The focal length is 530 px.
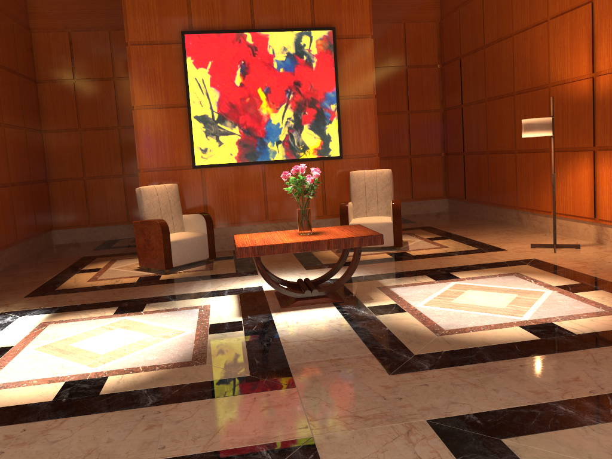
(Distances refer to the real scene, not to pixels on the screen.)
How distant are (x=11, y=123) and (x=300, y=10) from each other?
429 centimetres

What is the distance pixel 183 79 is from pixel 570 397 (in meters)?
5.77

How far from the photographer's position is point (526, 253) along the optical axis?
5.69 meters

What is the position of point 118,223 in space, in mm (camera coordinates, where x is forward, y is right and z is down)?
(8971, -3184, 253)

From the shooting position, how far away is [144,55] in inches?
264

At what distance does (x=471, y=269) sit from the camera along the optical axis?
5.14 meters

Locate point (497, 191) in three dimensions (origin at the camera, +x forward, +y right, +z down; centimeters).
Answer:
(799, 289, -25)

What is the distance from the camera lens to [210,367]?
3.10 metres

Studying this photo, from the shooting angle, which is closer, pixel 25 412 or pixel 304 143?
pixel 25 412

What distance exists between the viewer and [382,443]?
2.17 meters

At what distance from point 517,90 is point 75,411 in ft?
21.9

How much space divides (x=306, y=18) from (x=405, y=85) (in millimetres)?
3116

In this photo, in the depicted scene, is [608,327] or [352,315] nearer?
[608,327]

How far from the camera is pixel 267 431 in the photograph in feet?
7.61

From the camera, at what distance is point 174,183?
6.91 meters

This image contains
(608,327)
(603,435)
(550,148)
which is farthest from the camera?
(550,148)

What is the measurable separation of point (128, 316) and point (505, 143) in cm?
578

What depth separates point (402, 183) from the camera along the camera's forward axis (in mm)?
9682

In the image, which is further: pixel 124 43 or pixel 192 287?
pixel 124 43

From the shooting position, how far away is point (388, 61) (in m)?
9.44

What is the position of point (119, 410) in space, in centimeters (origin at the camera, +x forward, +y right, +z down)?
(262, -92, 100)

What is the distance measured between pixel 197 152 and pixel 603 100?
4758 mm

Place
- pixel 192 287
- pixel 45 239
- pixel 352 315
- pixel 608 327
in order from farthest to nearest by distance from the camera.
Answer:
pixel 45 239 → pixel 192 287 → pixel 352 315 → pixel 608 327
